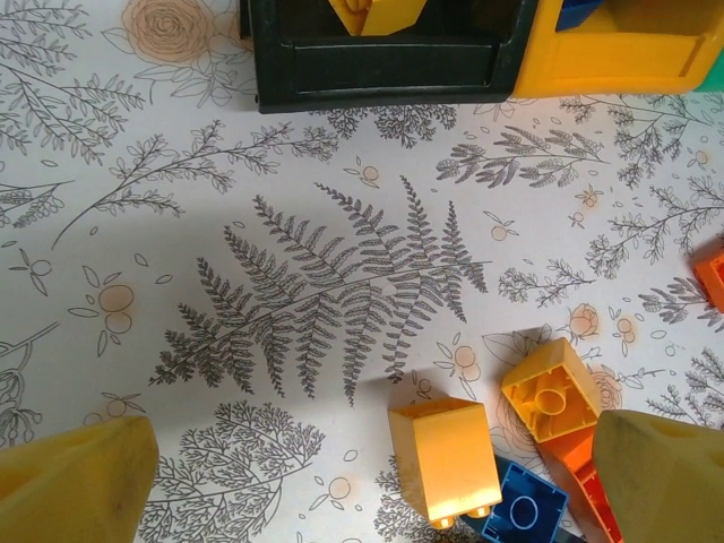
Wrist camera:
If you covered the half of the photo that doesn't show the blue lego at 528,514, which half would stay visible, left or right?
Right.
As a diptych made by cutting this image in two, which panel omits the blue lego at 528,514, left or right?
Left.
